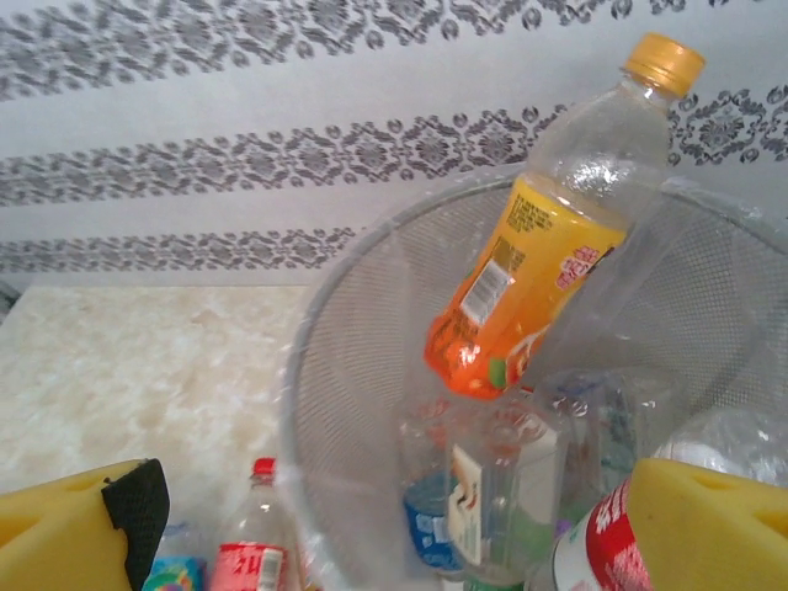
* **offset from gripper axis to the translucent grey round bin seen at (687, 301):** 7.1 inches to the right; 2.2 inches down
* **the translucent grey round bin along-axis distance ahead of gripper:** 7.8 inches
